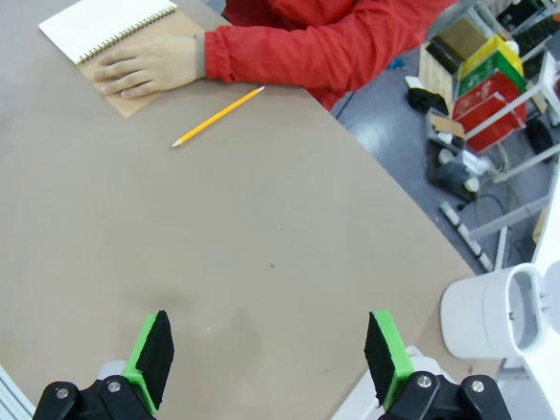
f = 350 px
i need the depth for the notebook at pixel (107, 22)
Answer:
473 mm.
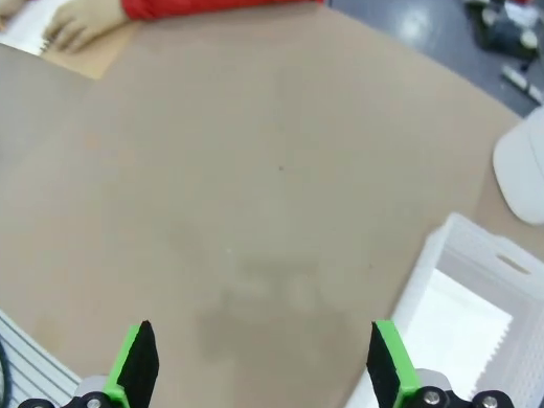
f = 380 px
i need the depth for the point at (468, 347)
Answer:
394 mm.
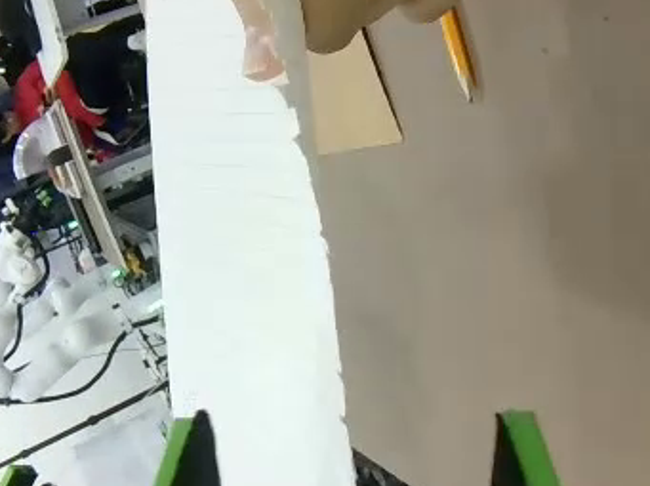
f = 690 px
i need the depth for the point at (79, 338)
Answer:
2337 mm.
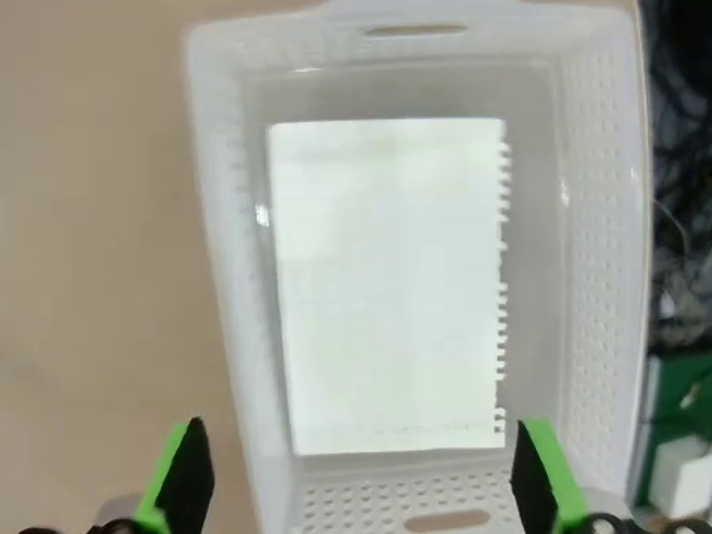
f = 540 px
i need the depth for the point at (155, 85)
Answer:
299 mm.
